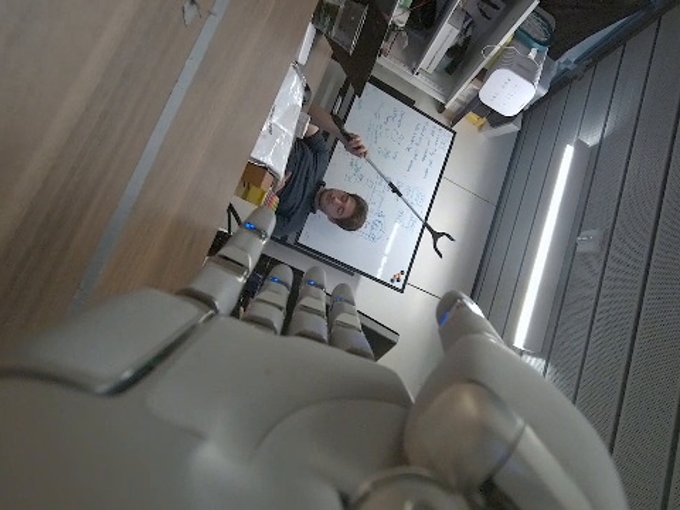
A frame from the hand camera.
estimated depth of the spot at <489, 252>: 2.39 metres
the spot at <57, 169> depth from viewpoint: 0.18 metres
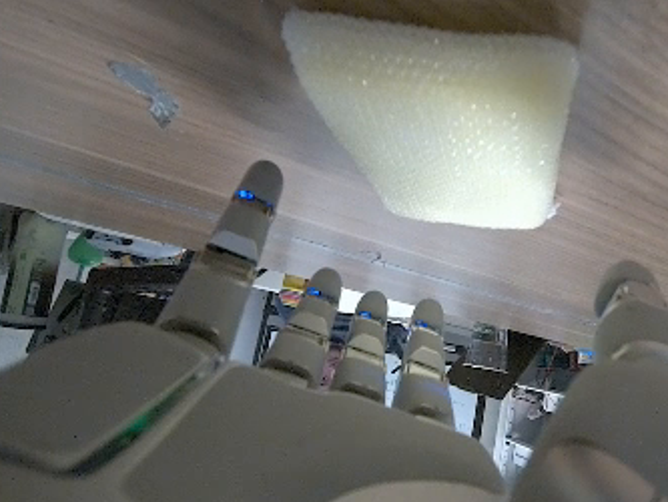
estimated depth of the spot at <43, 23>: 0.18 metres
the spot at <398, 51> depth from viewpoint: 0.11 metres
